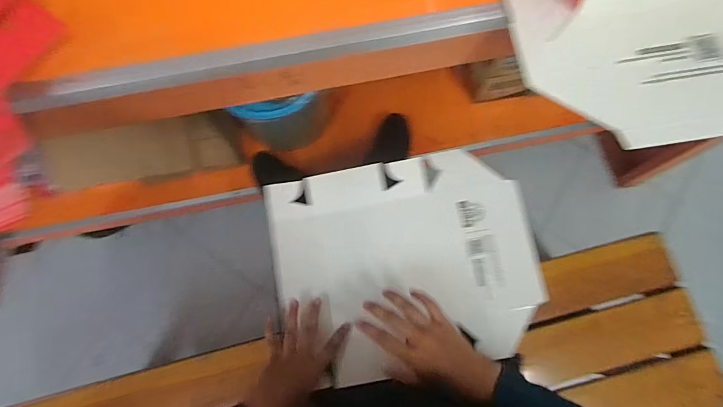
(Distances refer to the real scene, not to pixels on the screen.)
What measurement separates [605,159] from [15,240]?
1.634 metres

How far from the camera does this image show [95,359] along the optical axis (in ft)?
3.942

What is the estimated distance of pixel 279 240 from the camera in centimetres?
54.7

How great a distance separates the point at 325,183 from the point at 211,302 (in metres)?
0.754

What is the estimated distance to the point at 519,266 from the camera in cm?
51.7

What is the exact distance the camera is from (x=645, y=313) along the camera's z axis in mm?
644

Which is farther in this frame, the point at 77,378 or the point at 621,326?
the point at 77,378

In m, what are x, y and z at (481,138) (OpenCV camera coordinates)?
(0.331, -0.179, 1.063)

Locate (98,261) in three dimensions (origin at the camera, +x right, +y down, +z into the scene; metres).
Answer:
(-0.777, 0.171, 1.174)

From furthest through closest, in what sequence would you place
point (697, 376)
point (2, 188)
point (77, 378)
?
point (77, 378) > point (697, 376) > point (2, 188)

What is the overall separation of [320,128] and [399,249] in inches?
26.00

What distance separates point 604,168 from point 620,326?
0.648 m

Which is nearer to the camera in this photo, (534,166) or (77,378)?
(534,166)

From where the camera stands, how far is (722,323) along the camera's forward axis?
46.64 inches

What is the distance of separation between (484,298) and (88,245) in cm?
115.0

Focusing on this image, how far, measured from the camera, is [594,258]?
25.48 inches

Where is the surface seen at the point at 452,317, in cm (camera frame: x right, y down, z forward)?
(12.2, 15.2, 51.4)

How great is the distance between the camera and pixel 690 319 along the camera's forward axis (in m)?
0.611

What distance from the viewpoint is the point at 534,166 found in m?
1.088

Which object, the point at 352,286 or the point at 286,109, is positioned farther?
the point at 286,109

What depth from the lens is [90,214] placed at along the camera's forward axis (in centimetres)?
106.6

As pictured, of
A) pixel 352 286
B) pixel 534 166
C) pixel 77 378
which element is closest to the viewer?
pixel 352 286

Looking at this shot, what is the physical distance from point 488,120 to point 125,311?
3.953ft
